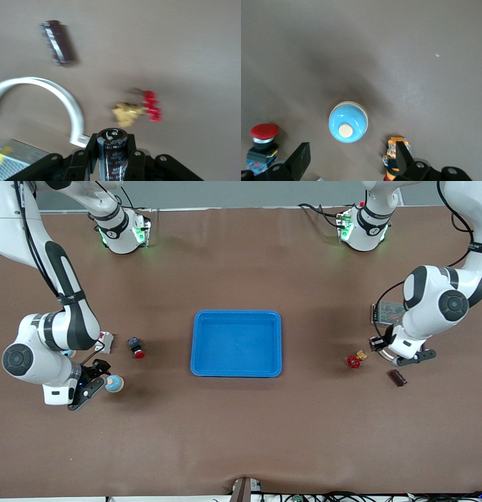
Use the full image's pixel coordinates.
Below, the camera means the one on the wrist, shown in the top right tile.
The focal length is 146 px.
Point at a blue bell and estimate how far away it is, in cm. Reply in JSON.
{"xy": [348, 121], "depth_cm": 20.6}
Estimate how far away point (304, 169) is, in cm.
13.5
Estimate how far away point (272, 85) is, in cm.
24.1
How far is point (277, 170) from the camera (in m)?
0.101
